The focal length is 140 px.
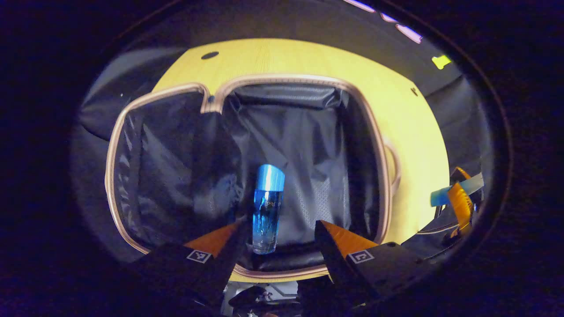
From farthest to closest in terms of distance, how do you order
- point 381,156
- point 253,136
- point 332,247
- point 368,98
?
point 368,98
point 253,136
point 381,156
point 332,247

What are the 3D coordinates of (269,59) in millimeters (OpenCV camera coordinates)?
(-40, -288, 267)

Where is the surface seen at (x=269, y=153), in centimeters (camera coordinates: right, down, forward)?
(-2.2, -1.3, 19.8)

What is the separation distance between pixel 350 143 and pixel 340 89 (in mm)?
97

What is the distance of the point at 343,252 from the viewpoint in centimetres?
7.4

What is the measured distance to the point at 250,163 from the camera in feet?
0.624

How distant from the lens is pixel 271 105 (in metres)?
0.206

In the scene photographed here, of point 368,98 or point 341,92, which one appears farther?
point 368,98

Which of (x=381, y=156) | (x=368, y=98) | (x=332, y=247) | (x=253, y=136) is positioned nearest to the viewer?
(x=332, y=247)

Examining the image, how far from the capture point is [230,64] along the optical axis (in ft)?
0.823

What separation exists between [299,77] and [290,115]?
70 millimetres

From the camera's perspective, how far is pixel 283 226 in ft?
0.610

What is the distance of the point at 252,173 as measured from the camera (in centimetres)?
18.8

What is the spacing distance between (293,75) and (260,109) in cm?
7.8

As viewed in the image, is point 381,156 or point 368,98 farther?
point 368,98

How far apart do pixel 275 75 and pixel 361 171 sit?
194mm

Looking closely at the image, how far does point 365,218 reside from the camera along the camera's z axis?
156 millimetres

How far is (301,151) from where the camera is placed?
0.204 m

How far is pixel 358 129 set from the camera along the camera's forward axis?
178mm

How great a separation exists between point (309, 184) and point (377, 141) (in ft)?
0.372

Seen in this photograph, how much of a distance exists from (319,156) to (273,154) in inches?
2.64

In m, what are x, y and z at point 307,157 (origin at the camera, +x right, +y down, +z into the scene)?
(0.032, -0.007, 0.204)

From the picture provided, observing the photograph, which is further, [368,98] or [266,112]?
[368,98]
